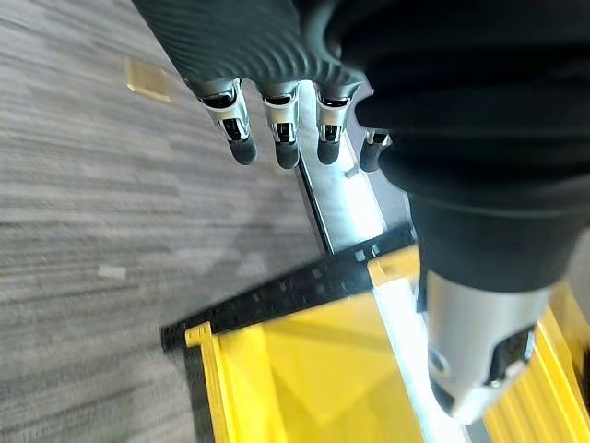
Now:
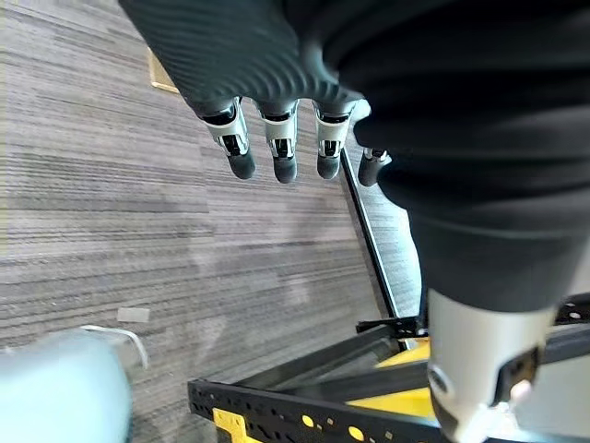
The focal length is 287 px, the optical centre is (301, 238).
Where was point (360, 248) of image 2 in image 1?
[313, 233]
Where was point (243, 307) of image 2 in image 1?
[209, 275]
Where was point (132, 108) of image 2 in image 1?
[110, 106]
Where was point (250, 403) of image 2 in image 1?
[215, 309]
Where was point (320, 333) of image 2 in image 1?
hidden
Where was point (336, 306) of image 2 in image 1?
hidden
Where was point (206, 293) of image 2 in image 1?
[176, 260]
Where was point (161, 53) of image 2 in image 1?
on the gripper
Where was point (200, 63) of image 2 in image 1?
on the gripper
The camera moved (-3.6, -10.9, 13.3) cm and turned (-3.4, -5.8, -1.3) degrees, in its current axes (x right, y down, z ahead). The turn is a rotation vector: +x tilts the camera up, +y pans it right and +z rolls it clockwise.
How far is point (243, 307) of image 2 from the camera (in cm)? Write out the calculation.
Match in image 1: (209, 275)
Lens distortion: small
With the camera's turn undone = (209, 275) rotated by (3.4, 5.8, 1.3) degrees = (240, 255)
Disparity in y = 255 − 307 = -52 px
Pixels from centre = 255 − 238 = 17 px
Depth = (focal length × move down − pixels from centre × move ahead) / disparity = (287 × (-10.9) − 17 × 13.3) / (-52) = (-3128.3 − 226.1) / (-52) = -3354.4 / (-52) = 64.5 cm
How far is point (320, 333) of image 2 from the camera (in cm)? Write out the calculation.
Match in image 1: hidden, so can't triangulate
Estimated depth ≈ 75.6 cm
